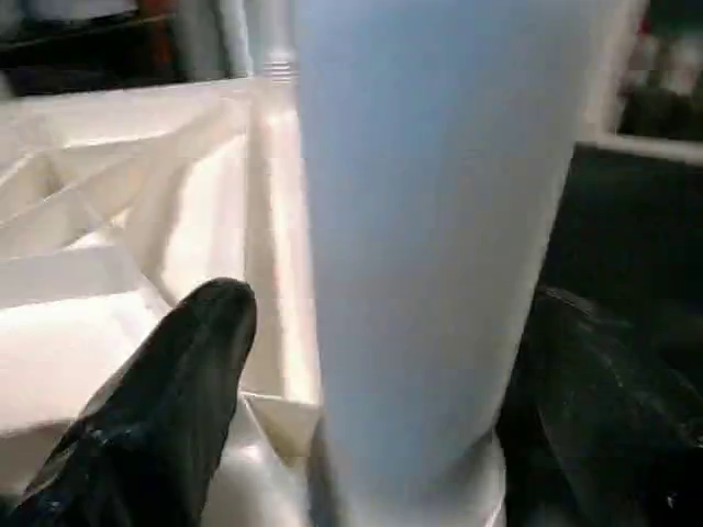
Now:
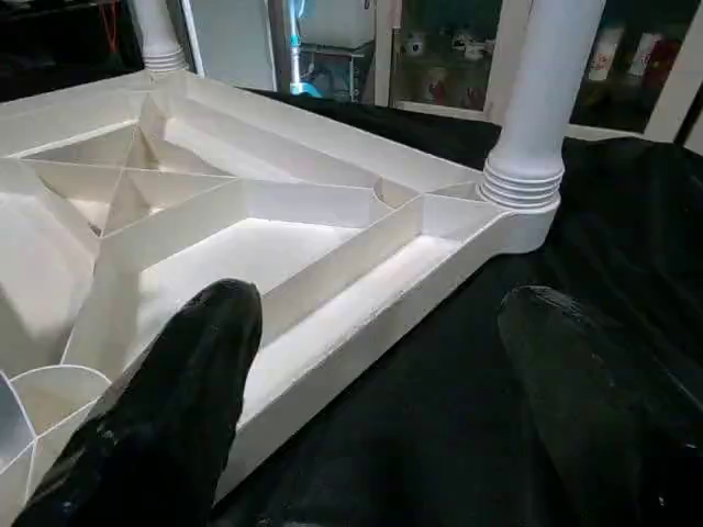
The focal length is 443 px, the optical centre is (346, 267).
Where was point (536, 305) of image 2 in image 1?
on the gripper
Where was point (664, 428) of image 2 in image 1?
on the gripper
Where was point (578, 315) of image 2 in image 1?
on the gripper
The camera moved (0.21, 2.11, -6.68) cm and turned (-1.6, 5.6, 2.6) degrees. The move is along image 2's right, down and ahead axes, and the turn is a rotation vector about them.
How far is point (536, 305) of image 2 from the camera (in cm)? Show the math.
Same point in image 1: it moves with the camera, so can't triangulate
Depth ~ 8.8 cm
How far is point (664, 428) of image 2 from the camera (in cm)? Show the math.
Same point in image 1: it moves with the camera, so can't triangulate
Depth ~ 6.0 cm
